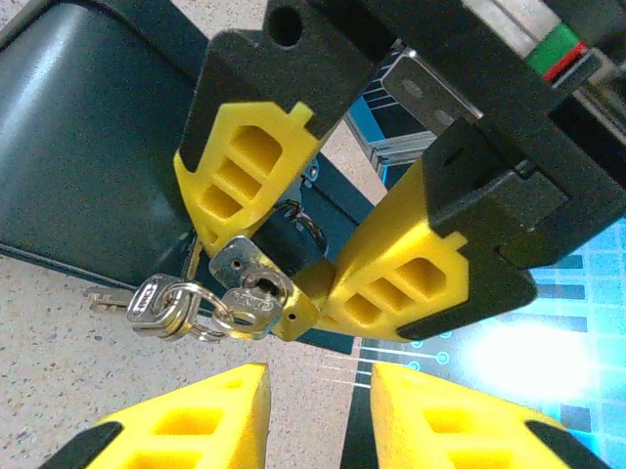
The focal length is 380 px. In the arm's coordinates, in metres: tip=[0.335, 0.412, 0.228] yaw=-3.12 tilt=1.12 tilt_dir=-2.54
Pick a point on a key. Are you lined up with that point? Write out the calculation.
Key: at (256, 298)
Going straight down, the gripper lands: left of the image
Offset right in the image ≈ -0.003 m
Offset up in the image ≈ 0.019 m
Image right, in the arm's axes = (cos(yaw), sin(yaw)) = (cos(-3.12), sin(-3.12)) = (-1.000, -0.022)
Image up, in the arm's axes = (-sin(yaw), cos(yaw)) = (0.022, -1.000)
Move = offset right · image right + offset up · image up = -0.003 · (-1.000, -0.022) + 0.019 · (0.022, -1.000) = (0.003, -0.019) m
Goal = tip + move = (0.335, 0.412) + (0.003, -0.019) = (0.338, 0.393) m
Length of the move = √(0.003² + (-0.019)²) = 0.019 m
Lined up (within 0.02 m)? 0.019 < 0.02, so yes
